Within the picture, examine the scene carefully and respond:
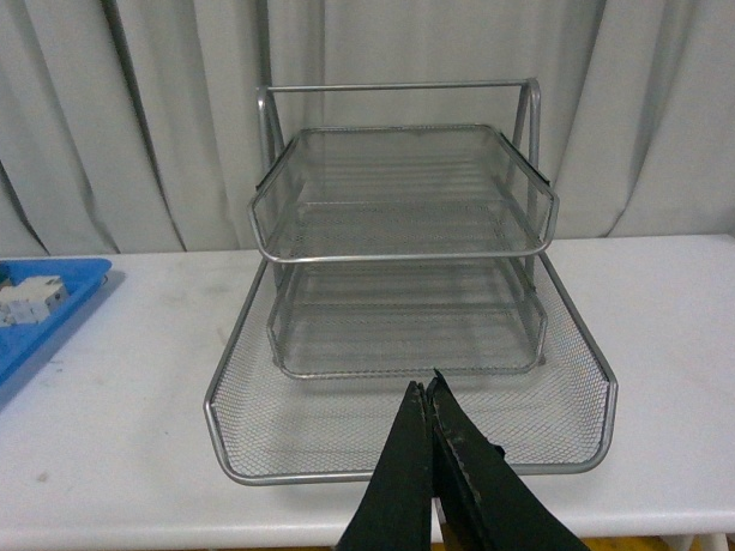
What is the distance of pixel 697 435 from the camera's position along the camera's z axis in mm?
419

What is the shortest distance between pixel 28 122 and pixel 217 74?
275mm

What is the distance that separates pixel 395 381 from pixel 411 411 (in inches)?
16.30

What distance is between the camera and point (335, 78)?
0.63 metres

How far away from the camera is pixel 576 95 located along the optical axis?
0.65 m

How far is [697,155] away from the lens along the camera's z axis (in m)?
0.65

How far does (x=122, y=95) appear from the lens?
629 millimetres

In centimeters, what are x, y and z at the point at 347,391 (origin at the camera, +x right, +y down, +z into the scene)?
(-2.1, 11.7, 48.1)

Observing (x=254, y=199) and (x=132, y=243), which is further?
(x=132, y=243)

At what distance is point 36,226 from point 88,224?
3.16 inches

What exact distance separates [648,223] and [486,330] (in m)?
0.36

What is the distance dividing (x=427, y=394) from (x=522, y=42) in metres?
0.64

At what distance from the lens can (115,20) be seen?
59.3 centimetres

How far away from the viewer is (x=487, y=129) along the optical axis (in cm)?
67.9

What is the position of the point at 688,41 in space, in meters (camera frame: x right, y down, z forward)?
(0.390, -0.285, 0.581)

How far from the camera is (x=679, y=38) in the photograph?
23.46 inches

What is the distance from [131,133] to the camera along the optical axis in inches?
25.73

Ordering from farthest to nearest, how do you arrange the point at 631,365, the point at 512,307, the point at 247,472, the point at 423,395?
the point at 512,307
the point at 631,365
the point at 247,472
the point at 423,395

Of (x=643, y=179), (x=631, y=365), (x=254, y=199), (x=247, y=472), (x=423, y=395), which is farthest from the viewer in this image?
(x=643, y=179)

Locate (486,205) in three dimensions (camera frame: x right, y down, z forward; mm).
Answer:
(158, -93, 638)

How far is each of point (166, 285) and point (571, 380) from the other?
1.823 ft
